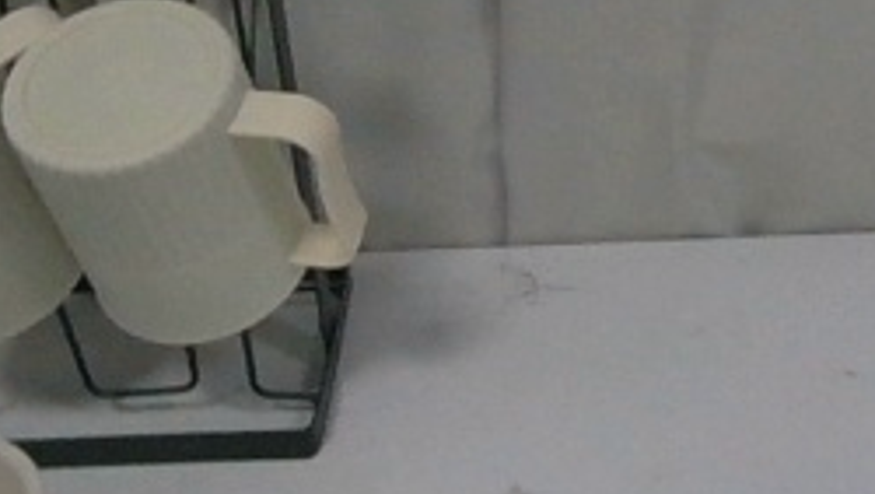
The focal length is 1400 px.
Is the cup seen at [152, 148] more than 20 cm in width? (Y/N)
=> N
Estimate the distance between the camera and the cup seen at [152, 148]. Use cm.
=> 41.7
